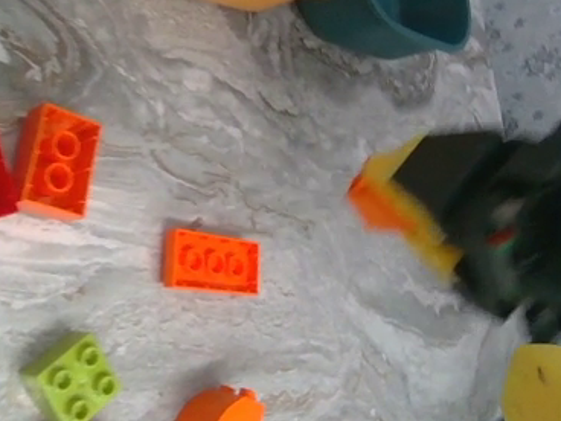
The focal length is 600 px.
Sliding a ruler held flat across the picture from its top edge downward, which of the lime green brick at pixel [73, 382] or the orange brick at pixel [60, 141] does the ruler reach first?
A) the lime green brick
B) the orange brick
B
Would a rule saying the gripper must be to the left of the lime green brick at pixel [73, 382], in the camera's view, be satisfied?
A) yes
B) no
B
Which of left or right would make the claim 'the lime green brick at pixel [73, 382] isn't on the gripper's ___' a lie, judging by the camera view?
A) left
B) right
A
Taking the top-left corner as the origin, which would have the minimum y pixel coordinate, the lime green brick at pixel [73, 382] or the orange brick at pixel [60, 141]?
A) the lime green brick
B) the orange brick
B
